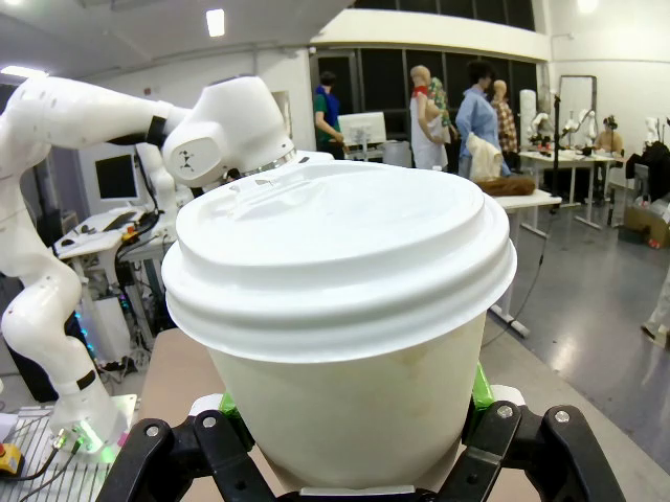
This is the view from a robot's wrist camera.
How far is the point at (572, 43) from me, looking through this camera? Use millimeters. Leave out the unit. 4790
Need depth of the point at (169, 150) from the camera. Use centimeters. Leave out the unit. 43.3
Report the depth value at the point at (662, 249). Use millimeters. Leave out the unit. 3037
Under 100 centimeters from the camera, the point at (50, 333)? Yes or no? yes
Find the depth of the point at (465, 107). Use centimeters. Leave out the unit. 253.3
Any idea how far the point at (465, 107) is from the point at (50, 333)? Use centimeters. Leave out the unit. 277.1
